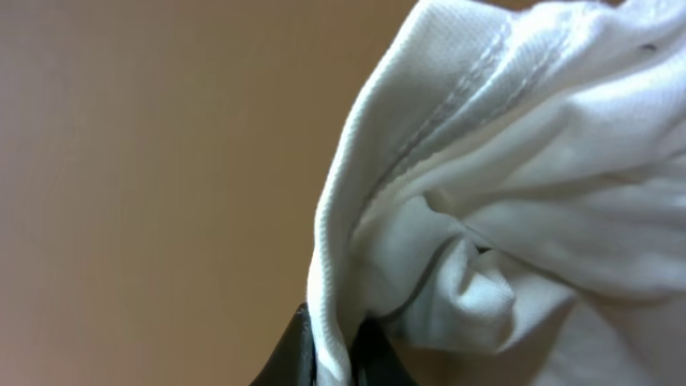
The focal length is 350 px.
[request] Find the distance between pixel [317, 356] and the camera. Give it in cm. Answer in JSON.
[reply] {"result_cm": 7.2}
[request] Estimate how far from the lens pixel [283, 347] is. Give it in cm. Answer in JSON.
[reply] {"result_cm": 6.7}
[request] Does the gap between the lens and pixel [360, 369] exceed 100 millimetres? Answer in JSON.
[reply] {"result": false}
